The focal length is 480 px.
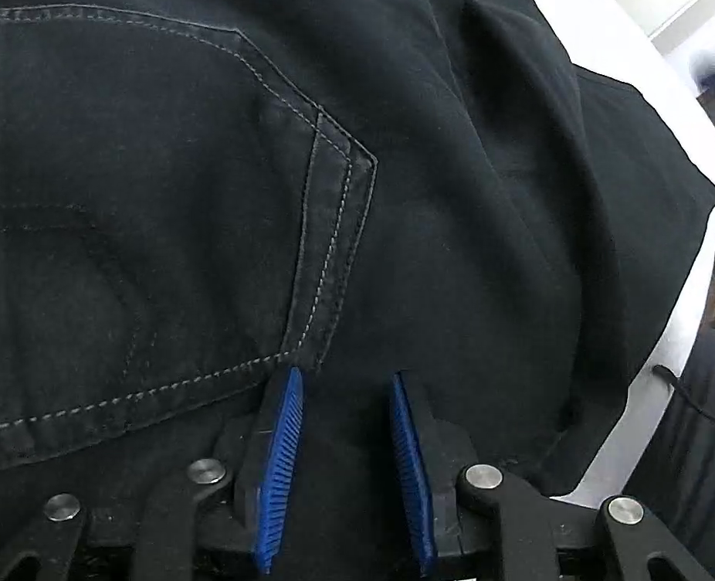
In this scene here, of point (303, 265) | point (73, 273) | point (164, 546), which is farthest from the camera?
point (303, 265)

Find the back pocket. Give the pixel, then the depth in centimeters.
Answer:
(102,245), 9.7 centimeters

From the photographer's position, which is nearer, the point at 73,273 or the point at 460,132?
the point at 73,273

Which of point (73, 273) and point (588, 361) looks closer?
point (73, 273)

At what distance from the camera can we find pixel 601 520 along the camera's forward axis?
70 millimetres

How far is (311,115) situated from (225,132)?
0.029 m

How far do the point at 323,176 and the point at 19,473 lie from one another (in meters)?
0.110

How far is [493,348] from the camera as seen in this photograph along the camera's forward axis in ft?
0.493

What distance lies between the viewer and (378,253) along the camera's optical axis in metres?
0.141

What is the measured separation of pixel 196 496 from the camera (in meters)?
0.076

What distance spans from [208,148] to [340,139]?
4.2 centimetres

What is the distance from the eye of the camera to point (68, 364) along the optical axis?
0.298 ft

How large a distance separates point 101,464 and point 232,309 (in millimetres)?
50

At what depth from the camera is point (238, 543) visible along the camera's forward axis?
68 millimetres

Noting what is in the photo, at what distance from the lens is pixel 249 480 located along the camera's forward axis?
3.20 inches

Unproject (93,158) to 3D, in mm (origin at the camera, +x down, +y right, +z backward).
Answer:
(-29, -59, -94)

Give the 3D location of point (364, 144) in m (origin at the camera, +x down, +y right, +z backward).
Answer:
(-0.044, 0.002, -0.143)

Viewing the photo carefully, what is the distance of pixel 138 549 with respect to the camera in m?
0.061

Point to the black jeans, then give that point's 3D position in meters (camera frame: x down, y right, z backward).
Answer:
[219, 197], at (-0.023, -0.034, -0.116)
